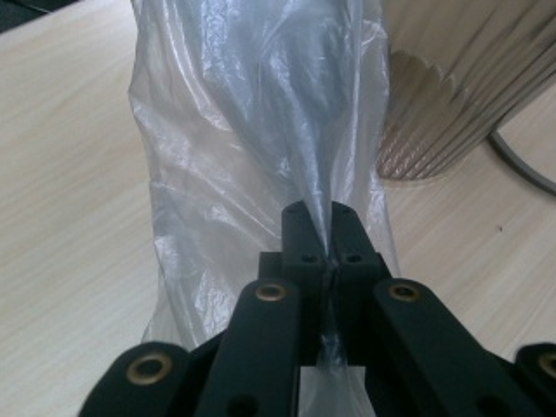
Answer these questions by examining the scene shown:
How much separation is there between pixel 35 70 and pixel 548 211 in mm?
502

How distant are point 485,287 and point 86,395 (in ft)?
1.04

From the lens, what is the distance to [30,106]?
34.2 cm

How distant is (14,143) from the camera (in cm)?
32.7

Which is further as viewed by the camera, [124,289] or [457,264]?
[457,264]

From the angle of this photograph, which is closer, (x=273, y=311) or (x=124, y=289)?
(x=273, y=311)

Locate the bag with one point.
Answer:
(259, 112)

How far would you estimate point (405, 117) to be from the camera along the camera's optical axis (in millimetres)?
275

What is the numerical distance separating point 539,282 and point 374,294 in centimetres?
32.4

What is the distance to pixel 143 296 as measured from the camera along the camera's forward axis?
0.29 m

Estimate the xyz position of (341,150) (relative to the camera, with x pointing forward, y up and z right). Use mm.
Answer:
(118, 18, 20)

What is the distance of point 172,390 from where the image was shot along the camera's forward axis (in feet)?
0.17

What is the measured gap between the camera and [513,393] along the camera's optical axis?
48mm

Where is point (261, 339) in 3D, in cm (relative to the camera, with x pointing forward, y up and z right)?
(6.0, -2.1, -0.3)

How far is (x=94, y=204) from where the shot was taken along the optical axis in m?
0.31

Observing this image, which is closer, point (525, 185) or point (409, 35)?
point (409, 35)

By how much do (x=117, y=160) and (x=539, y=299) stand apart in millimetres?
379

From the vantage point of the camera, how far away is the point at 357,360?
0.08m
